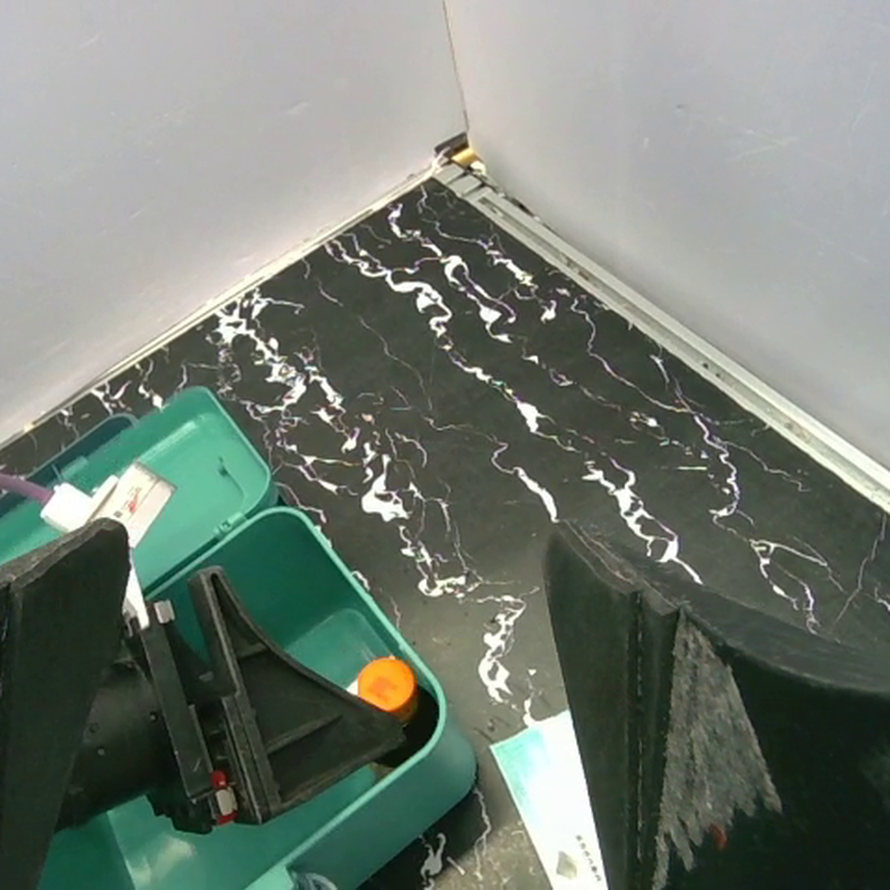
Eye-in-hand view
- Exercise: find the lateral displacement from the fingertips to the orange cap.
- Right 1.5 cm
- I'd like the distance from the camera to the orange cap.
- 35.8 cm
